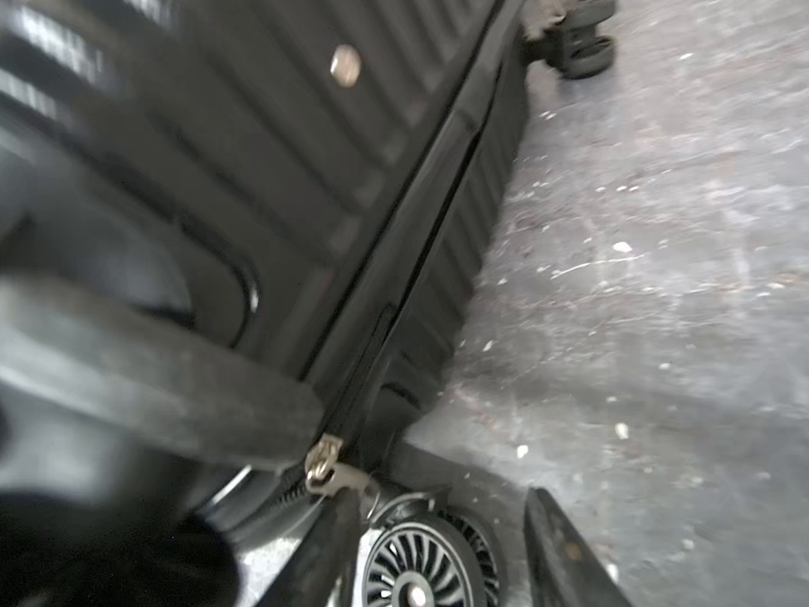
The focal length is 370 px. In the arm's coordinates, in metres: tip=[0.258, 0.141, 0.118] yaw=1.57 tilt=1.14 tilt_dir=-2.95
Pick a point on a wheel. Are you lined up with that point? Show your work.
Wheel: at (422, 569)
Where the gripper would land if lowered straight down: (537, 544)
Error right in the image ≈ -0.042 m
Error up in the image ≈ -0.010 m
Image right, in the arm's axes = (cos(yaw), sin(yaw)) = (cos(1.57), sin(1.57)) = (0.001, 1.000)
Image up, in the arm's axes = (-sin(yaw), cos(yaw)) = (-1.000, 0.001)
Move = error right * image right + error up * image up = -0.042 * (0.001, 1.000) + (-0.010) * (-1.000, 0.001) = (0.010, -0.042) m
Target = tip + move = (0.258, 0.141) + (0.010, -0.042) = (0.268, 0.099) m
Distance to move = sqrt(0.010^2 + (-0.042)^2) = 0.043 m
Lined up (within 0.02 m)? 0.043 >= 0.02, so no
